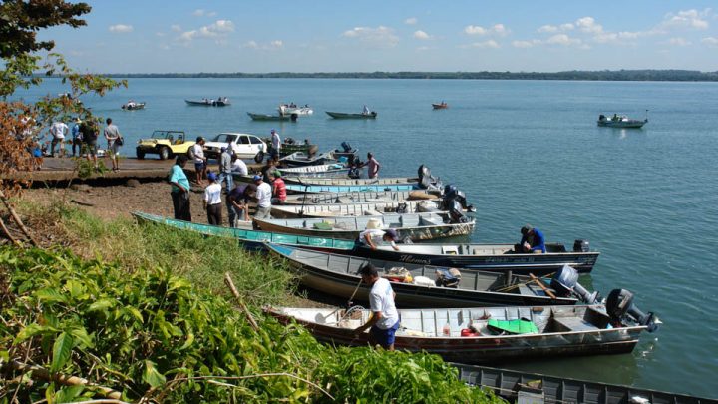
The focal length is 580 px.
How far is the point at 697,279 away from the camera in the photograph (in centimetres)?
1864

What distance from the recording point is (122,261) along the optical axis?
9258 millimetres

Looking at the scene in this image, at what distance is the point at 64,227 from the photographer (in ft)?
34.7

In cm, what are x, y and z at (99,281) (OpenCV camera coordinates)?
(-218, 67, 488)

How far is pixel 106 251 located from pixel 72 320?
5.91 meters

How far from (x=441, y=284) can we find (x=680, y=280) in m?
9.08

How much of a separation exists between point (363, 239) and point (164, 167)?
11.9m

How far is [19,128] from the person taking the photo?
32.5ft

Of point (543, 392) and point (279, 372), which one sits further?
point (543, 392)

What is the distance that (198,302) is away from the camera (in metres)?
4.75

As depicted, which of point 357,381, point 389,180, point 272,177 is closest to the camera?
point 357,381

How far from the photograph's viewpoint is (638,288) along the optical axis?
58.4 ft

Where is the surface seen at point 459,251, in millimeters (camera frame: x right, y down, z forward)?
(2984, 1485, 17281)

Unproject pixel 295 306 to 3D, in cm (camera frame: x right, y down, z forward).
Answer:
(-143, 236, 1309)

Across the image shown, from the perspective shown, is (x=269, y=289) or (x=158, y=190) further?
(x=158, y=190)

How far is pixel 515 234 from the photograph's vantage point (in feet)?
77.4

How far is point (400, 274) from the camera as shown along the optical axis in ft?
47.5

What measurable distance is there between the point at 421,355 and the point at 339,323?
6.44 m

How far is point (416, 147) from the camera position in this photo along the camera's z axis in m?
49.9

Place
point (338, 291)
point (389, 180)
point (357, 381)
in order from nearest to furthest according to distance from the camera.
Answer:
1. point (357, 381)
2. point (338, 291)
3. point (389, 180)

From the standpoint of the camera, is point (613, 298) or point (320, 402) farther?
point (613, 298)

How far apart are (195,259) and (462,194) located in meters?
13.6

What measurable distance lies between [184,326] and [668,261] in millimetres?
19855
